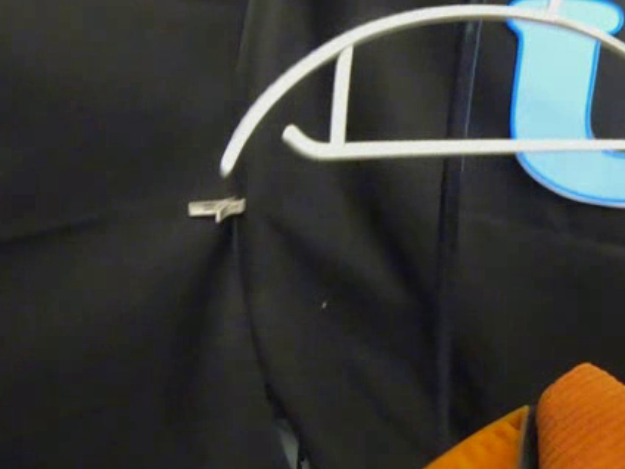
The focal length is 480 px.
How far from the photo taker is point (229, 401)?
1.019 m

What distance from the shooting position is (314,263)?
91.5 cm

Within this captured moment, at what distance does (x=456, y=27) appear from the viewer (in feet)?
1.942

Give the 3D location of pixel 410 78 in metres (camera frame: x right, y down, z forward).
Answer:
(0.135, -0.264, 0.666)

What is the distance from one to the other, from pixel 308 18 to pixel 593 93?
1.708 ft

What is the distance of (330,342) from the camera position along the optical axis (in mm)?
968

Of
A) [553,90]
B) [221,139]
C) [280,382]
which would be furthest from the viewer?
[280,382]

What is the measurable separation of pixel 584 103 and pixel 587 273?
26.9cm

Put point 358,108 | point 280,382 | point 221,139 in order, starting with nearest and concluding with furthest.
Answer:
point 358,108 < point 221,139 < point 280,382

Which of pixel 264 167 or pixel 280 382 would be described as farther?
pixel 280 382

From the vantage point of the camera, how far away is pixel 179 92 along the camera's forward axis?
31.16 inches

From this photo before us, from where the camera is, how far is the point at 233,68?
83.9 centimetres

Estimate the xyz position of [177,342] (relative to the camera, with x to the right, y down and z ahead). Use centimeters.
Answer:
(-29.5, 23.8, 91.6)

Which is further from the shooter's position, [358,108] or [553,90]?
[358,108]

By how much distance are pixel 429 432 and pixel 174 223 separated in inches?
27.41

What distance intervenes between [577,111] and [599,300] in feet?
1.005

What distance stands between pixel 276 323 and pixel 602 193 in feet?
2.365

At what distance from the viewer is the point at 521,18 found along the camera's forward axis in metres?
0.234

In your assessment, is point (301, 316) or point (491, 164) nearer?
point (491, 164)

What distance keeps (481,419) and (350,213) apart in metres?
0.497

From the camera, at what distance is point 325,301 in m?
0.936

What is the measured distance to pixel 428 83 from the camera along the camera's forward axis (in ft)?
2.130

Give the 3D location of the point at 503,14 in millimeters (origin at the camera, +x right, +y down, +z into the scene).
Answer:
(99, -146, 229)
